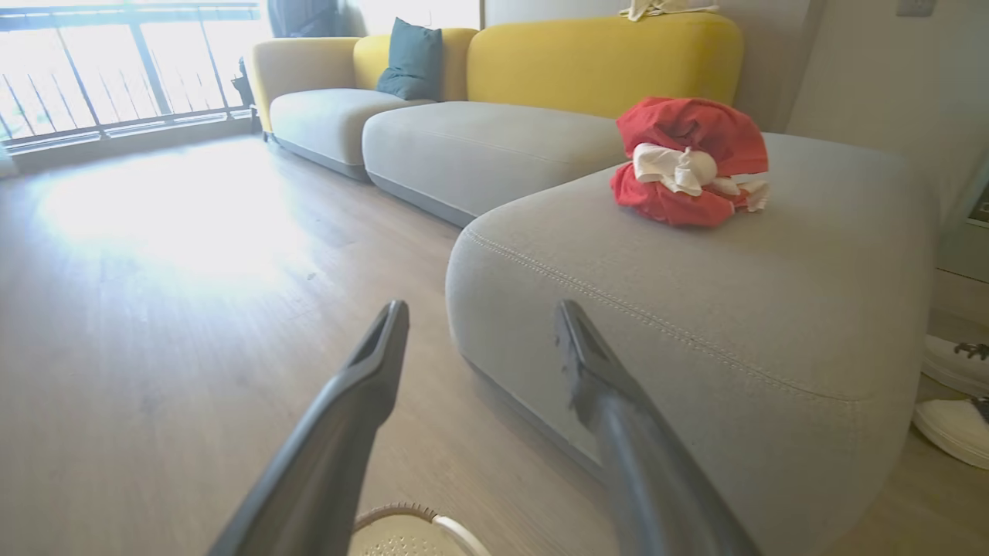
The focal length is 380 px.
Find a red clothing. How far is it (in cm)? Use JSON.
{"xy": [678, 124], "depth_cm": 46.2}
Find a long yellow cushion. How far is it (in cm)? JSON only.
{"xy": [568, 64], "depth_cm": 130.6}
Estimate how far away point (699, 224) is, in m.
0.46
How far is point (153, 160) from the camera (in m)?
2.23
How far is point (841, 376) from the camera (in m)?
0.30
